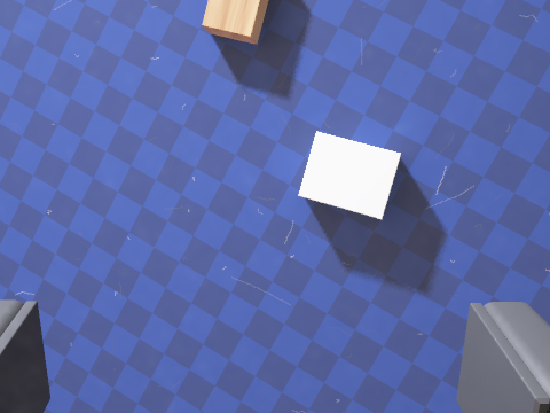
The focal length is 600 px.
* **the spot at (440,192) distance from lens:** 0.423 metres
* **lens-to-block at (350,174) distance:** 0.402 metres
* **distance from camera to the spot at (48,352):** 0.473 metres
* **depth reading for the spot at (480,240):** 0.420 metres
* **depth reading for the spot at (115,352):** 0.465 metres
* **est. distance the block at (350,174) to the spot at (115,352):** 0.230 metres
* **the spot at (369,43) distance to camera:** 0.426 metres
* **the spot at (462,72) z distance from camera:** 0.417 metres
